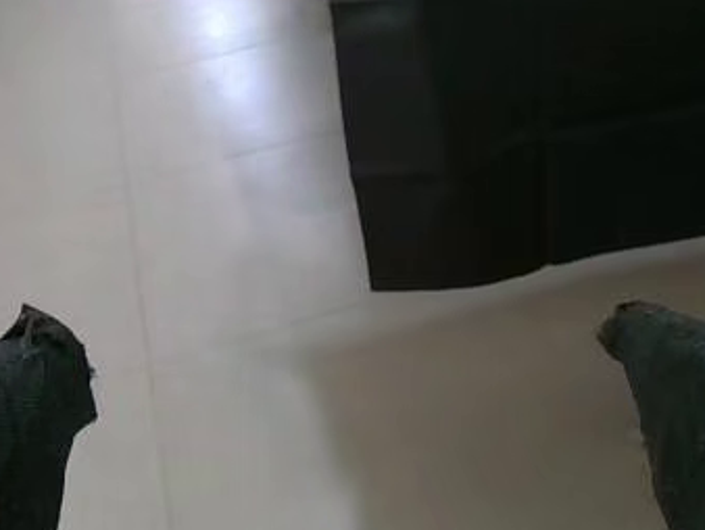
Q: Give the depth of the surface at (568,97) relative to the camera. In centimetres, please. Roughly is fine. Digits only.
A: 87
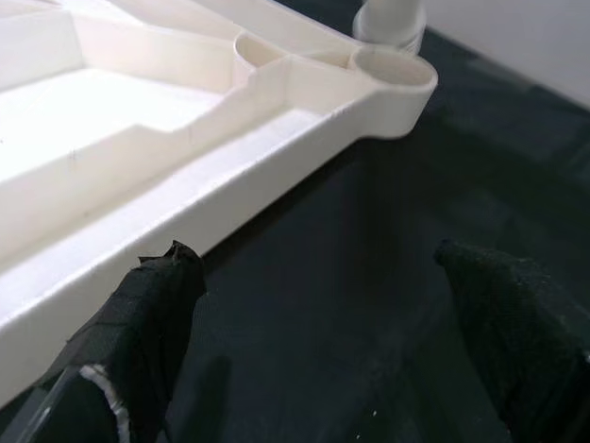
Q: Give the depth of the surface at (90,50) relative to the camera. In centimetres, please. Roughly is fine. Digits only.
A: 25
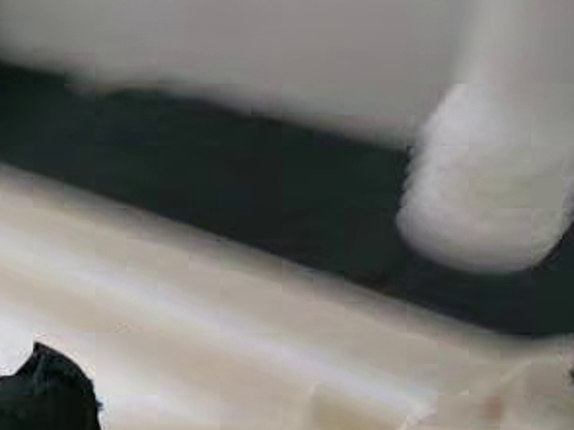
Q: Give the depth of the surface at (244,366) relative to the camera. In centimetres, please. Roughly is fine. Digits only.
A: 30
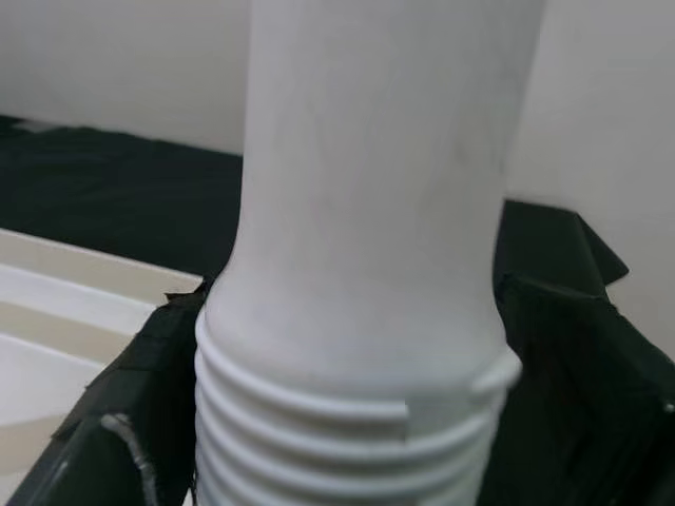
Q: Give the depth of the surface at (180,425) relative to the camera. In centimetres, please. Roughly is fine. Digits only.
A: 7
